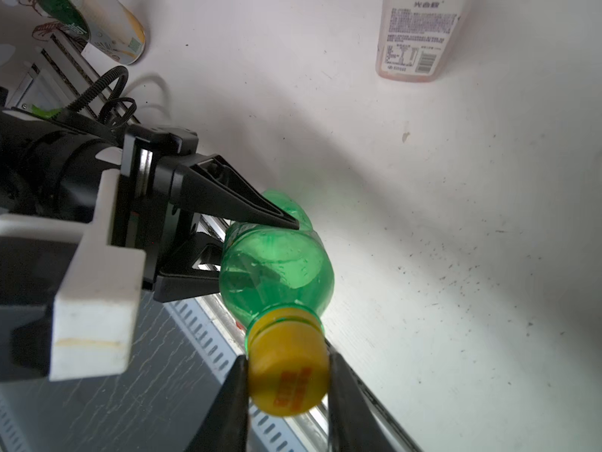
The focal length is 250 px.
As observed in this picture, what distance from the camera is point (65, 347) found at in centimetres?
6.9

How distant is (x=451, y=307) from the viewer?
0.893 feet

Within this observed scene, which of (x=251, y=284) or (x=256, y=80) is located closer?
(x=251, y=284)

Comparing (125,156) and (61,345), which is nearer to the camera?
(61,345)

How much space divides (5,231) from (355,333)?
0.288 meters

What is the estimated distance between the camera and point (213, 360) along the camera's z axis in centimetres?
32.4

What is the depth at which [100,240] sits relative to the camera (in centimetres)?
8.6

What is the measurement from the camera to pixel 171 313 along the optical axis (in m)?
0.338

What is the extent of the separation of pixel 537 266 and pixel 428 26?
232 millimetres

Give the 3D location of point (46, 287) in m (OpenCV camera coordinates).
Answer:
(-0.070, 0.016, 0.066)

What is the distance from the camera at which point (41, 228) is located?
0.081m

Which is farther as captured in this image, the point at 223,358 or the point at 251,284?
the point at 223,358

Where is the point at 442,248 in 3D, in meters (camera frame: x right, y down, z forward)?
(0.148, 0.022, 0.276)

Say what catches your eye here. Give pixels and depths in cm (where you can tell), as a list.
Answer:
- clear bottle [422, 35]
- orange-yellow cap [289, 371]: 8.1 cm

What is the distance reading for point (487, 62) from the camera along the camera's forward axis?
27.3 centimetres

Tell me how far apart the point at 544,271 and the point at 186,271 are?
0.324 m

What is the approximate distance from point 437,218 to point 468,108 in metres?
0.113

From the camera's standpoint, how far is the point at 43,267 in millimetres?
71
